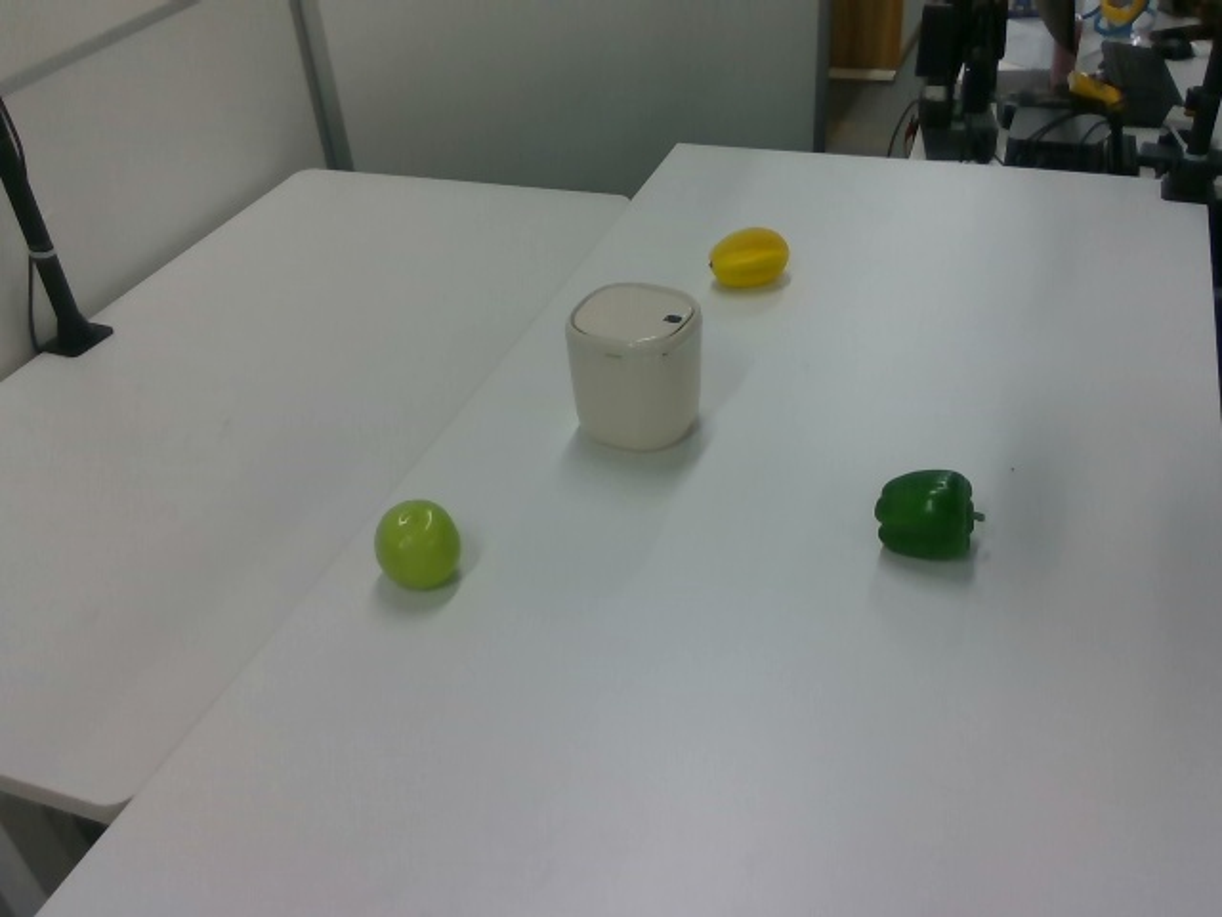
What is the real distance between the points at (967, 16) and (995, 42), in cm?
6.8
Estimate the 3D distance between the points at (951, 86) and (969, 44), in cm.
3.6
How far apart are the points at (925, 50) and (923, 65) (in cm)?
1.2
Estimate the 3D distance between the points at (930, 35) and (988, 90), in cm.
13.0
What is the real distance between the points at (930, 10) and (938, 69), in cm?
4.8
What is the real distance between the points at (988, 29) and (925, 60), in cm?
8.8
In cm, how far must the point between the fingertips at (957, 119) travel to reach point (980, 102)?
4.4
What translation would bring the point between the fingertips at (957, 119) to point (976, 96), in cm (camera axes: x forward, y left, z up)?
2.5, -2.5, 2.9
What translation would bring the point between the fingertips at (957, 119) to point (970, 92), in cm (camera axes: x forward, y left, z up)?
2.7, -2.0, 3.3
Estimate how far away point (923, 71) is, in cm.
98.6
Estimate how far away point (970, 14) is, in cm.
99.6
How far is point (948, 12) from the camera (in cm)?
96.2
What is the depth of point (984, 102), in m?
1.081
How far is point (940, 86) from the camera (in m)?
0.999
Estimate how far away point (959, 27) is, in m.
0.991
